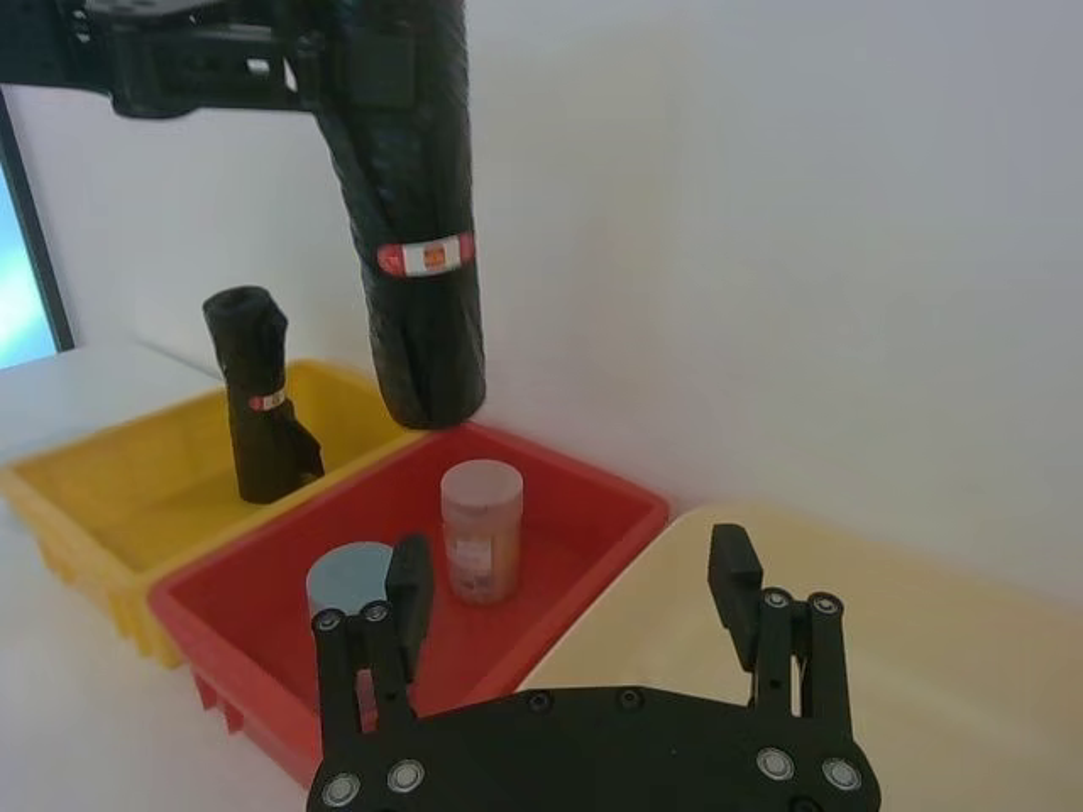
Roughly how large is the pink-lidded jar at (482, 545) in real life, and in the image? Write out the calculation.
Real size ≈ 8.8 cm
Edge pixels: (482, 460), (482, 603)
Apparent size = 603 - 460 = 143 px
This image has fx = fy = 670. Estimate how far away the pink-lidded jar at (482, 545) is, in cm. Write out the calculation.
Depth = focal length × real size / apparent size = 670 × 8.8 / 143 = 41.2 cm
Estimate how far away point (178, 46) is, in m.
0.16
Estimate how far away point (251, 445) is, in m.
0.48
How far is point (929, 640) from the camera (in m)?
0.37
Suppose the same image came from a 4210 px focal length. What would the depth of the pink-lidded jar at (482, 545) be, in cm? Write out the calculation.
Depth = focal length × real size / apparent size = 4210 × 8.8 / 143 = 259.1 cm
